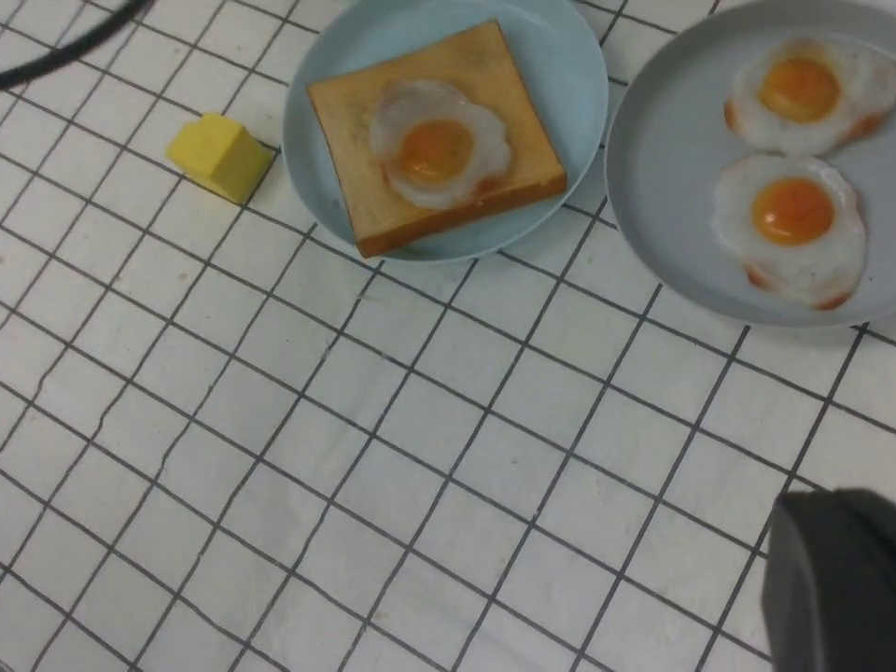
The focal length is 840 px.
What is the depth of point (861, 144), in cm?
43.6
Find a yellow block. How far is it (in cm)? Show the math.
Pixel: (214, 150)
Edges: (200, 184), (239, 123)
Size in pixels = sqrt((239 - 200)^2 + (184 - 123)^2) = 72 px
Actual size ≈ 4.1 cm
Distance from the camera = focal length * actual size / size in pixels = 840 * 4.1 / 72 = 47.8 cm
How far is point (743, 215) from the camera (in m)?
0.431
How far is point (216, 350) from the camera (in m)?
0.480
